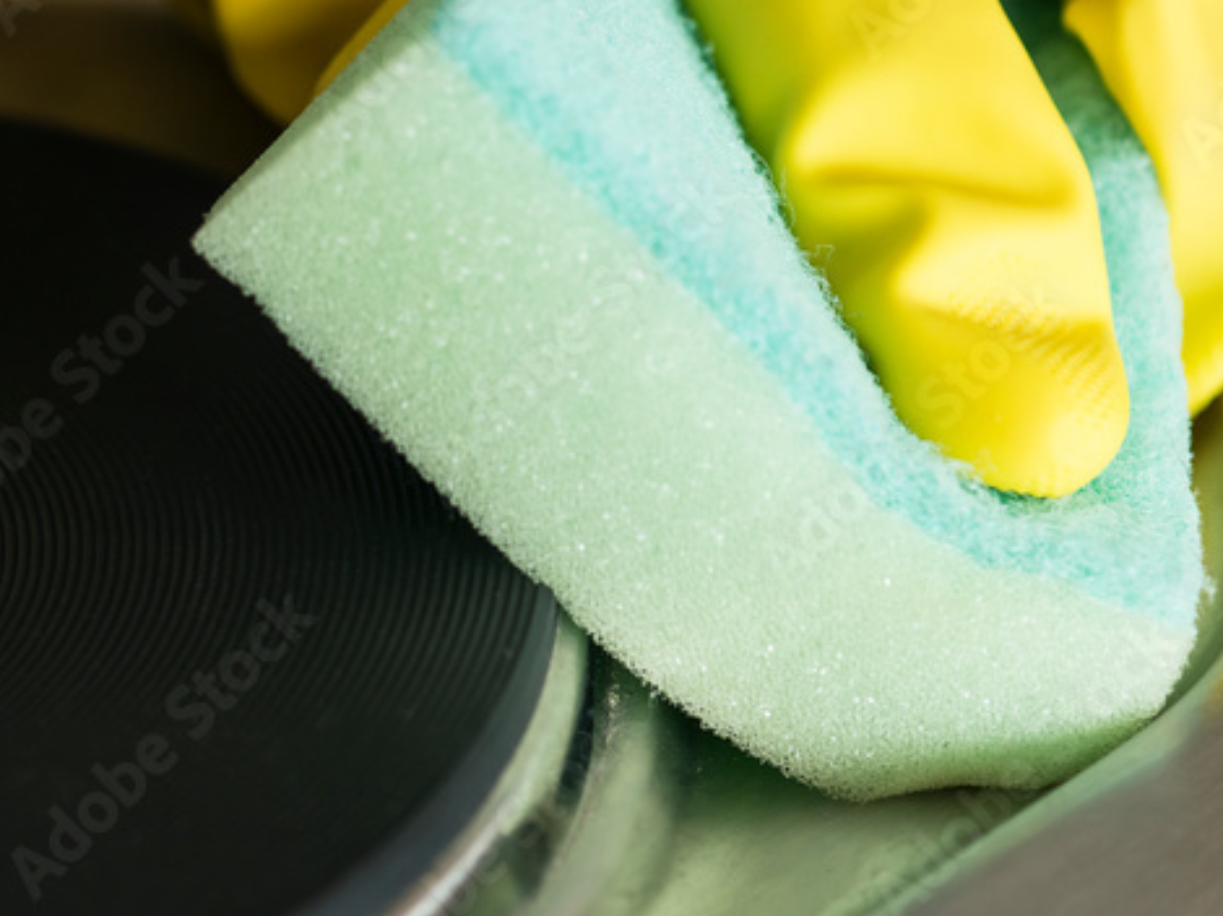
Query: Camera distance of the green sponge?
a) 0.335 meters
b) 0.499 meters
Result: a)
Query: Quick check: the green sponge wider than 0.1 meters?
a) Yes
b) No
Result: b)
